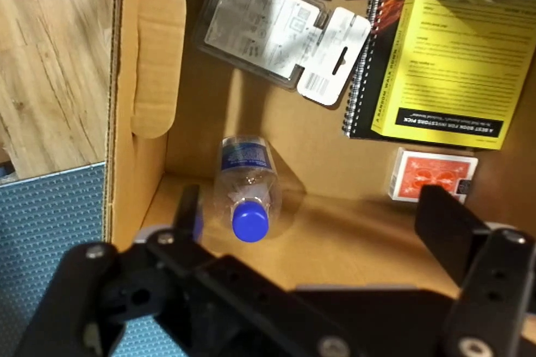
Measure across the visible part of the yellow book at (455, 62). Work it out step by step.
Physical span ≈ 14.6 cm
Endpoints: (392, 46), (523, 81)
Apparent span = sqrt((523 - 392)^2 + (81 - 46)^2) = 136 px
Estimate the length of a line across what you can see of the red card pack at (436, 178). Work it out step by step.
Physical span ≈ 9.4 cm
Endpoints: (392, 174), (468, 182)
Apparent span = sqrt((468 - 392)^2 + (182 - 174)^2) = 76 px
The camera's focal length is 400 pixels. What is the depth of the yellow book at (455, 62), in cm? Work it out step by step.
Depth = focal length * physical span / apparent span = 400 * 14.6 / 136 = 42.9 cm
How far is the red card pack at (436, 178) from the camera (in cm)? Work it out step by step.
Depth = focal length * physical span / apparent span = 400 * 9.4 / 76 = 49.5 cm
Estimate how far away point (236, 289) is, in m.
0.09
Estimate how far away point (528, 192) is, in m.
0.41
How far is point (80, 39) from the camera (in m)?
1.29
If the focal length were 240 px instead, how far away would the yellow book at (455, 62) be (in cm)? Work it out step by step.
Depth = focal length * physical span / apparent span = 240 * 14.6 / 136 = 25.8 cm
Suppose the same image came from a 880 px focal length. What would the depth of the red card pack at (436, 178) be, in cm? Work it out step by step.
Depth = focal length * physical span / apparent span = 880 * 9.4 / 76 = 108.8 cm
